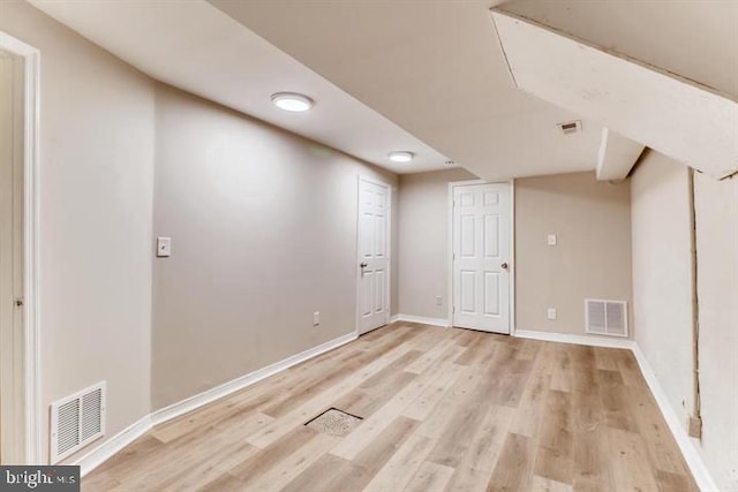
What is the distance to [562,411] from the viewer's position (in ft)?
7.54

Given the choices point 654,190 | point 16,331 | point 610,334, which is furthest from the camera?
point 610,334

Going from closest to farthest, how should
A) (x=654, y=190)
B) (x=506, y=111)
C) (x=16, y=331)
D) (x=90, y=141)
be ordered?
1. (x=16, y=331)
2. (x=90, y=141)
3. (x=506, y=111)
4. (x=654, y=190)

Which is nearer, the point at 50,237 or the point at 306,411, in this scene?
the point at 50,237

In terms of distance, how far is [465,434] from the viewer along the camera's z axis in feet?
6.64

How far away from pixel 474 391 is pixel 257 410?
1.67m

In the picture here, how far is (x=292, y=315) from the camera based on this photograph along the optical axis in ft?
10.4

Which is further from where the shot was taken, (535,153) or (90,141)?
(535,153)

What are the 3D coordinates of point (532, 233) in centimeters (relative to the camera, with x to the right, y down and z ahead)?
(209, -16, 419)

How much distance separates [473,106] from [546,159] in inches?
69.7

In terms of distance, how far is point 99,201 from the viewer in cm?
179

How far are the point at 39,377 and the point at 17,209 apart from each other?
0.77 meters

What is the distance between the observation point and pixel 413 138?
3303 mm

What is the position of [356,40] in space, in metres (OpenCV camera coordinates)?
(-0.05, -0.83, 1.32)

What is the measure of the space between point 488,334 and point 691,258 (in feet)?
9.06

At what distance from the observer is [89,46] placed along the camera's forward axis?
1725 millimetres

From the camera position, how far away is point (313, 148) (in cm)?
343

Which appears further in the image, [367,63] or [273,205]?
[273,205]

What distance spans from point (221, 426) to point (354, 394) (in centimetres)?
95

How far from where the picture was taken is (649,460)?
178cm

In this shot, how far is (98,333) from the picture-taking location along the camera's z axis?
5.86ft

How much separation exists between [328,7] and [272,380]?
2.70m

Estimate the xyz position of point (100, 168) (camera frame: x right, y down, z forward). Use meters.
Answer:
(-1.47, -0.42, 1.79)
